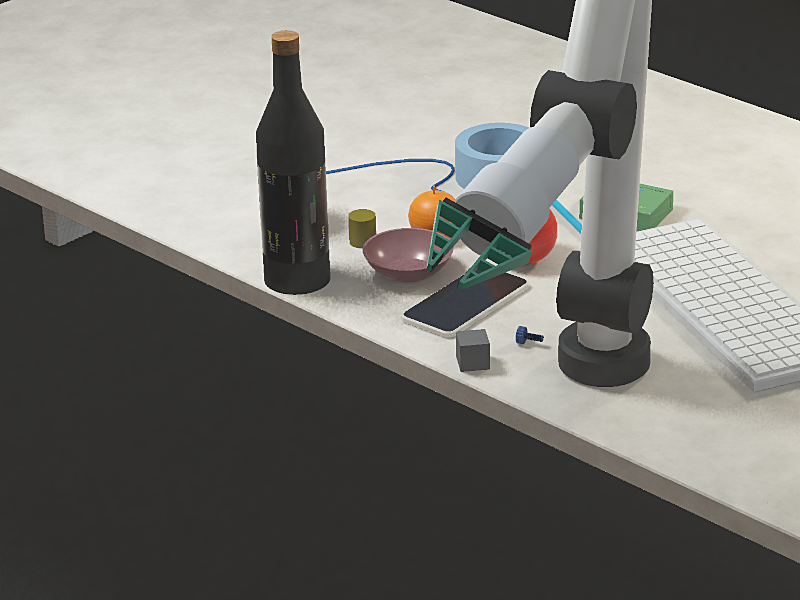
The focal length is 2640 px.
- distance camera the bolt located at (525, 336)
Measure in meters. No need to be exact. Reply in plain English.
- 2.9 m, roughly.
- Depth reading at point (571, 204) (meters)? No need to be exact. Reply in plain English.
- Depth: 3.2 m.
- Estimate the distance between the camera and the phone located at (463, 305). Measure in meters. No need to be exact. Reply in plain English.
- That's 2.9 m.
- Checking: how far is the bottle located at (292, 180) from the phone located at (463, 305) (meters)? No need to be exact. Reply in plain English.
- About 0.2 m.
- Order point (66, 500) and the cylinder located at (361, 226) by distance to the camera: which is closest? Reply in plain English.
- Closer: the cylinder located at (361, 226)
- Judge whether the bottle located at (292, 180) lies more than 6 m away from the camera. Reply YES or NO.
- NO.
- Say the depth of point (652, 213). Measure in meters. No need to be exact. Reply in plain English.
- Point (652, 213) sits about 3.1 m away.
